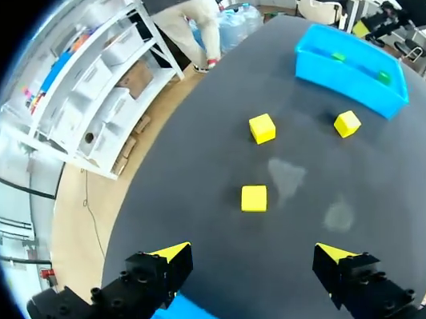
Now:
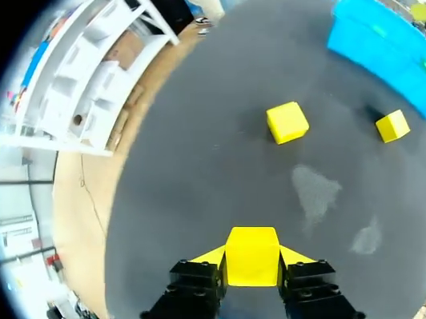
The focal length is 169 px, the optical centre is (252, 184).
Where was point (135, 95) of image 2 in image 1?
[142, 124]
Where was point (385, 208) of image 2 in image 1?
[351, 188]
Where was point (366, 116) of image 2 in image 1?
[326, 120]
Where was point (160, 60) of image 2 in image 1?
[166, 92]
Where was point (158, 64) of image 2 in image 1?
[164, 96]
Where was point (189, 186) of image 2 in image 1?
[193, 176]
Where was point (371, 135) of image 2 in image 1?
[330, 133]
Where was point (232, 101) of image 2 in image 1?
[226, 118]
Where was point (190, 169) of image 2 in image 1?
[195, 164]
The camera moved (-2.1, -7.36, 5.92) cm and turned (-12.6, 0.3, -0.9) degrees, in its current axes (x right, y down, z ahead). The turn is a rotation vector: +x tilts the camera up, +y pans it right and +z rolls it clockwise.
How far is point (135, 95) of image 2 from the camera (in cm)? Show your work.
Same point in image 1: (142, 124)
Lens distortion: too large to triangulate
Depth ~ 95.0 cm
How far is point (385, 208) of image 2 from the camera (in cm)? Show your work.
Same point in image 1: (351, 188)
Lens distortion: too large to triangulate
Depth ~ 16.9 cm
